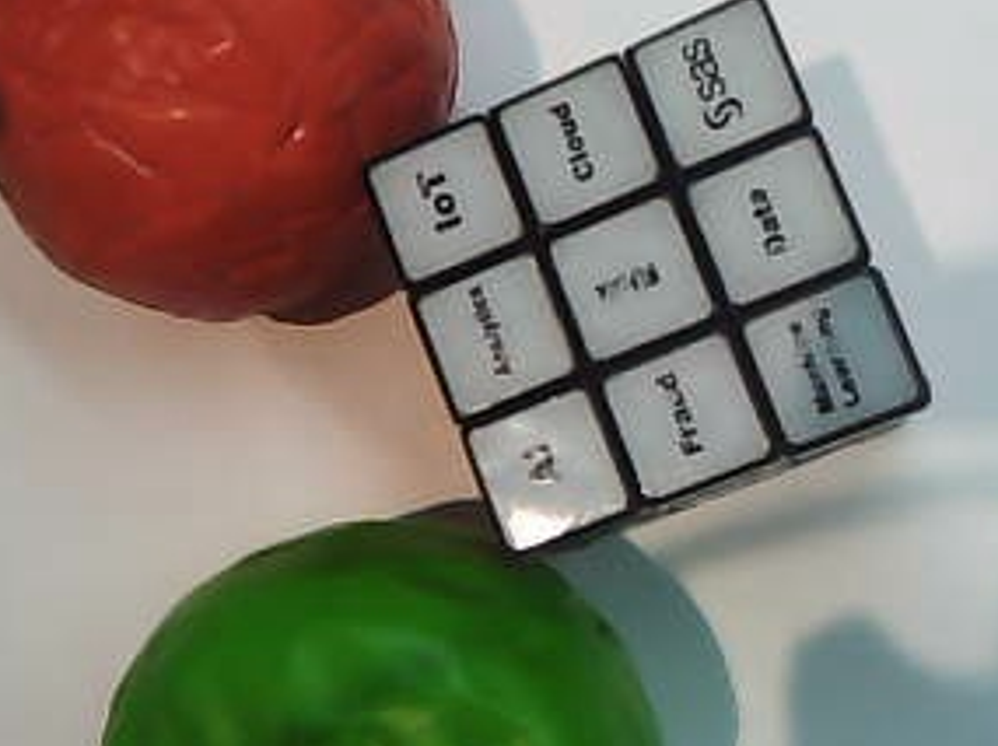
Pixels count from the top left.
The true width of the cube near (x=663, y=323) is 56 millimetres.
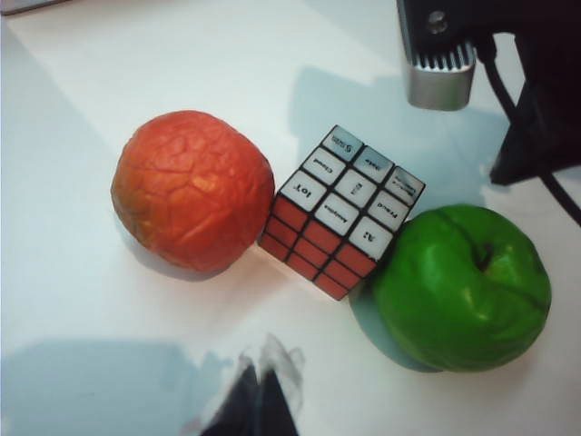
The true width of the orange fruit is 69 millimetres.
